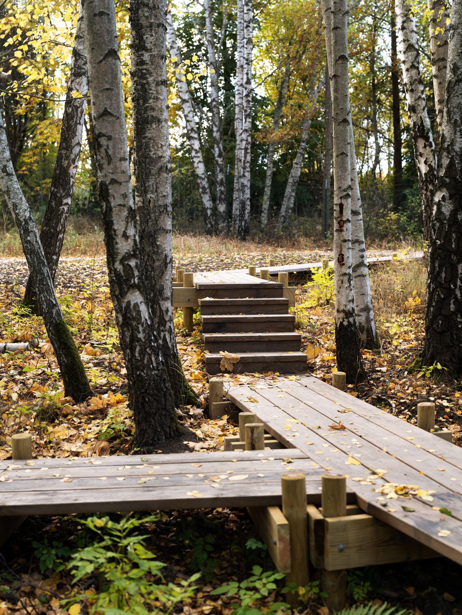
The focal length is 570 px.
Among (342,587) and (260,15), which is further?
(260,15)

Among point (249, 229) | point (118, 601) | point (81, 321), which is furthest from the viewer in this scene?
point (249, 229)

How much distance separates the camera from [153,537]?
13.3 ft

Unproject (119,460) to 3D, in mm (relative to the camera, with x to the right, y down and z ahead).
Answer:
(-836, 1148, 4281)

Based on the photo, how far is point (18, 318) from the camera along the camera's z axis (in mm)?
8891

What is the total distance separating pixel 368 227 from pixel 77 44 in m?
13.6

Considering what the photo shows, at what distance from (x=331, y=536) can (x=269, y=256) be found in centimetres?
1332

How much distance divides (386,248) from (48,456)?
14527 mm

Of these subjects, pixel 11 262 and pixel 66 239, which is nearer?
pixel 11 262

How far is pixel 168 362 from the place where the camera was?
19.1ft

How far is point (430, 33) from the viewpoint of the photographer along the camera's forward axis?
7.80 metres

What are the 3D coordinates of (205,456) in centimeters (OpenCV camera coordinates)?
(-19, 112, 429)

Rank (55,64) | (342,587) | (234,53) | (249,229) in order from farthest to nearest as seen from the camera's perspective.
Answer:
(234,53), (249,229), (55,64), (342,587)

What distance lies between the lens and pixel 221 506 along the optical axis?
3592 mm

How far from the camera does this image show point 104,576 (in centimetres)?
340

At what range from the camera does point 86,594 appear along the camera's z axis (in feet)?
9.98

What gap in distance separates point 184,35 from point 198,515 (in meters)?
27.8

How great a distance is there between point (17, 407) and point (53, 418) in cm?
37

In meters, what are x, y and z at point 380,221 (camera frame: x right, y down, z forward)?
(5.41, -3.13, 20.73)

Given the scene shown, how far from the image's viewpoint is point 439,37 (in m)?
7.73

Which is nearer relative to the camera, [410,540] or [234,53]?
[410,540]

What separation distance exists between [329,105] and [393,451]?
19594 millimetres

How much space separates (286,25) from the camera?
2506 cm
